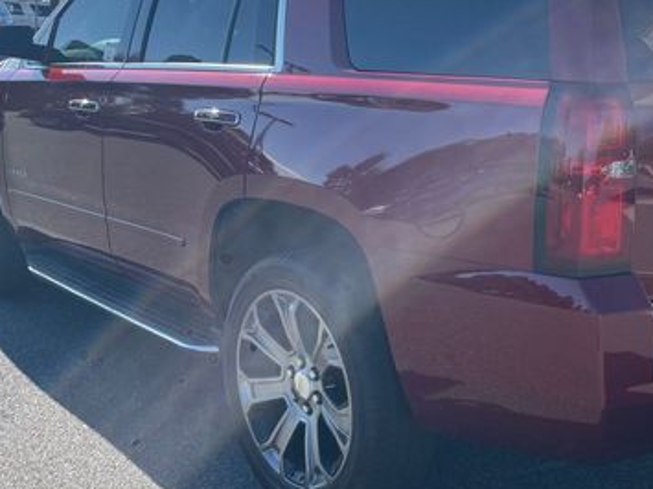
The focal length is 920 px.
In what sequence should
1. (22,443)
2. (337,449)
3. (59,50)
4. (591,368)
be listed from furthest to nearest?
1. (59,50)
2. (22,443)
3. (337,449)
4. (591,368)

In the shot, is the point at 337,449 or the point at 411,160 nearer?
the point at 411,160

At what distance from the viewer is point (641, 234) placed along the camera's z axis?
2.23 m

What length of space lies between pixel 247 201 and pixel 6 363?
72.3 inches

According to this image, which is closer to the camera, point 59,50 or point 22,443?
point 22,443

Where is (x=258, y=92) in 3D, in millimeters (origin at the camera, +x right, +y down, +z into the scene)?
(-227, -509, 3112)

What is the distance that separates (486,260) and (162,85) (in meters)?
1.78

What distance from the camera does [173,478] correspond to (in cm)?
336

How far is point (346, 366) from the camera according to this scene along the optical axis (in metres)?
2.75

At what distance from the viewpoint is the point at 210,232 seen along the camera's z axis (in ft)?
11.1

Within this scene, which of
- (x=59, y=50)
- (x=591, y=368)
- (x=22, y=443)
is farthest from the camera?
(x=59, y=50)

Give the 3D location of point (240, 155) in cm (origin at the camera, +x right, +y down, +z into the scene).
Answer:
(-29, -30, 315)

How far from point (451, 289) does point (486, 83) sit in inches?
21.5

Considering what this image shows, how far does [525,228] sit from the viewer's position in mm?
2244

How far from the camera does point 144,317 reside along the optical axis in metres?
3.76

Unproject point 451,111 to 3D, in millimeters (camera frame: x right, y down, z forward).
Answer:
(329, -352, 2406)

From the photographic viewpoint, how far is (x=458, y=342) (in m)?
2.44

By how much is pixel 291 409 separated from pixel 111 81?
1.70m

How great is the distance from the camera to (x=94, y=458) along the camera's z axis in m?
3.52

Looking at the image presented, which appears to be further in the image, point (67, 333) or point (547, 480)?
point (67, 333)

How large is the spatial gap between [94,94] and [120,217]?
56 centimetres

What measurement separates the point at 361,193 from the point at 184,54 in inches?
54.2

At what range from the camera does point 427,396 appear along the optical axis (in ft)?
8.48
